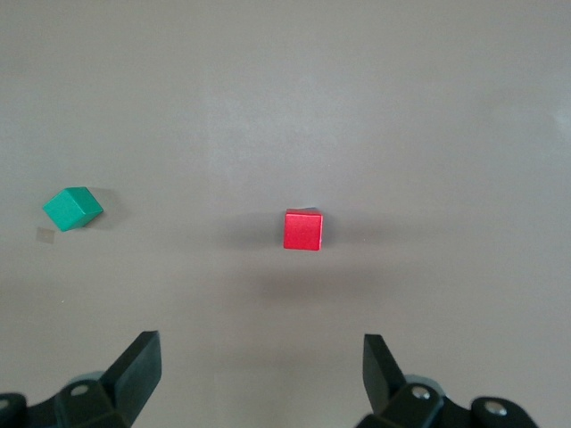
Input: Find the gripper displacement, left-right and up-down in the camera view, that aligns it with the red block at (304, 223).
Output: right: 3.6 cm, up: 1.4 cm
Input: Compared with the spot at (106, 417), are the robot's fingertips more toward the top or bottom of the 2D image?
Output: top
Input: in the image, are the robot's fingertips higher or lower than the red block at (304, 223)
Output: lower
